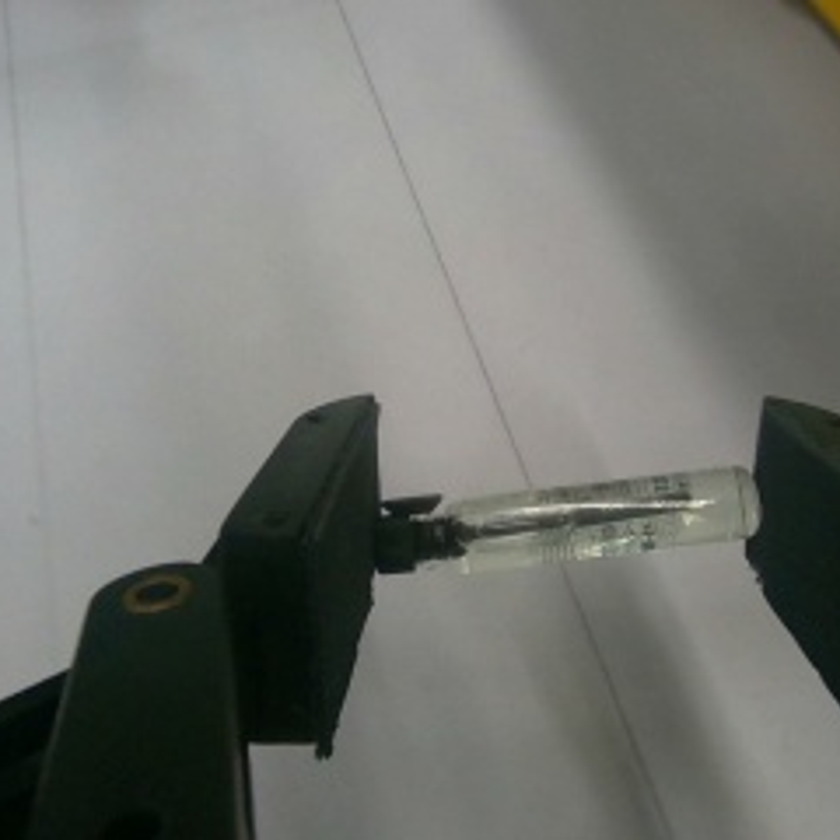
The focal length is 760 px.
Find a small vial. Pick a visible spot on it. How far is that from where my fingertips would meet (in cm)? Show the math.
Where the fingertips would meet: pixel (559, 463), depth ≈ 11.2 cm
Small vial: pixel (631, 516), depth ≈ 8.6 cm
Ahead = object depth − fingertip depth = 8.6 − 11.2 = -2.6 cm
Right of the fingertips ≈ 0.6 cm
Down from the fingertips ≈ 0.4 cm
Distance = √(ahead² + right² + down²) = √((-2.6)² + 0.6² + 0.4²) = 2.7 cm
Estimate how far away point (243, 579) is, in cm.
6.8
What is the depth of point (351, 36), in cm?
21.1
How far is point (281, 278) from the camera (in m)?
0.175
